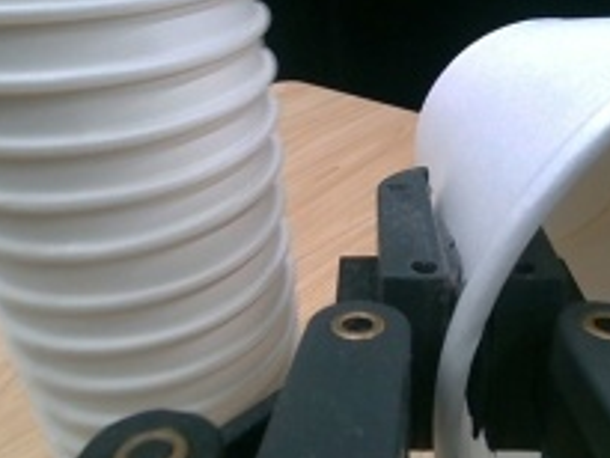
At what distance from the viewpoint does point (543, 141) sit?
76mm

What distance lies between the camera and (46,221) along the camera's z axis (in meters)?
0.155

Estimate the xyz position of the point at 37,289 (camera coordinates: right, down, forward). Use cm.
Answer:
(-6.5, 1.5, 16.6)

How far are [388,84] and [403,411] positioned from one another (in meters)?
1.475

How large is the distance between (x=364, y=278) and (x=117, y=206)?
0.266 feet

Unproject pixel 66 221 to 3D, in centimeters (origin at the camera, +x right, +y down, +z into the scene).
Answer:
(-5.4, -0.2, 15.4)

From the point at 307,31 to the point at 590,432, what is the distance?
1561 mm

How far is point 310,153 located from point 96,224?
0.403 meters

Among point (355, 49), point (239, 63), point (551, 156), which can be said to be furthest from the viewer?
point (355, 49)

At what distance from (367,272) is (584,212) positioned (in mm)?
120

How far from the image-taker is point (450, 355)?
7.7 cm

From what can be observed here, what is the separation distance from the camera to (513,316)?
77mm

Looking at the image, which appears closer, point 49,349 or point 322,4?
point 49,349

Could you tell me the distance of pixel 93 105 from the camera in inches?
5.60

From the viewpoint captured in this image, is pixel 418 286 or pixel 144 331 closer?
pixel 418 286

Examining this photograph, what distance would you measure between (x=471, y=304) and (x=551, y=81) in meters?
0.035

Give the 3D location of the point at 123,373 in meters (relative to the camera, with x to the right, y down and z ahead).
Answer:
(-0.047, 0.038, 0.179)

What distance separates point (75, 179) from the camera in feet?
0.491

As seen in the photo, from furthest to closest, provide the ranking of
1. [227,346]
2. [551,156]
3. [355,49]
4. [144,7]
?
[355,49]
[227,346]
[144,7]
[551,156]

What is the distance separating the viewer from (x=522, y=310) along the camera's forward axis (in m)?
0.076

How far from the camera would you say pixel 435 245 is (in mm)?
87

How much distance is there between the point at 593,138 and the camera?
6.9cm
